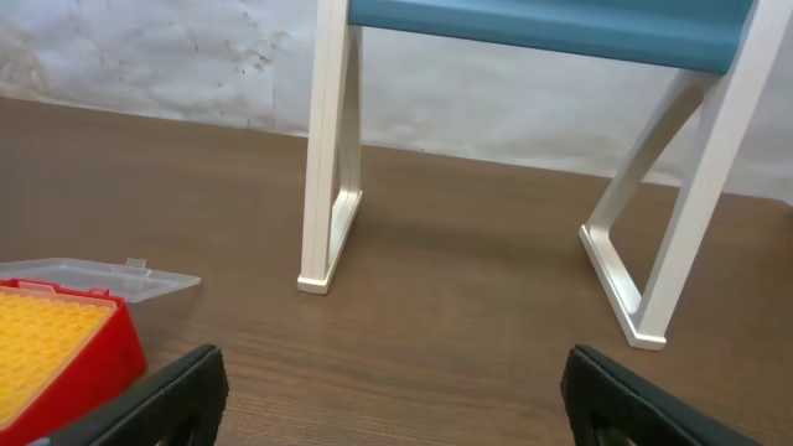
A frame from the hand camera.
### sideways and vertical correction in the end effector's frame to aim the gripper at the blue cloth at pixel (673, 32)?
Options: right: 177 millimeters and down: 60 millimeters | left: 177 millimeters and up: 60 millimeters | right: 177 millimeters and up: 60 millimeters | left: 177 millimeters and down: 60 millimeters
right: 177 millimeters and up: 60 millimeters

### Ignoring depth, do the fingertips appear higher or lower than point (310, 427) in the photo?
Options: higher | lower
higher

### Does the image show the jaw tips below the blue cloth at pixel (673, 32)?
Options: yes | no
yes

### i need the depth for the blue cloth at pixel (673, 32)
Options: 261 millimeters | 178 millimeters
261 millimeters

